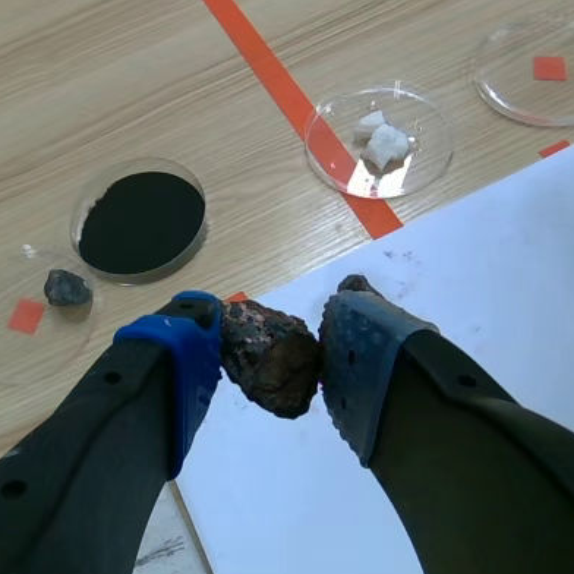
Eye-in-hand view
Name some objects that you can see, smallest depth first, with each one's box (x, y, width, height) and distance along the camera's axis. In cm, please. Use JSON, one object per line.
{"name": "dark gray rock", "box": [44, 269, 48, 37], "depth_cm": 34.2}
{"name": "white rock", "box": [362, 123, 48, 47], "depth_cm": 34.8}
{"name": "white rock", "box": [353, 111, 32, 31], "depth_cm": 36.0}
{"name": "petri dish with black powder", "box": [70, 158, 136, 126], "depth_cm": 36.6}
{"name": "clear petri dish", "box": [305, 81, 149, 118], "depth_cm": 36.9}

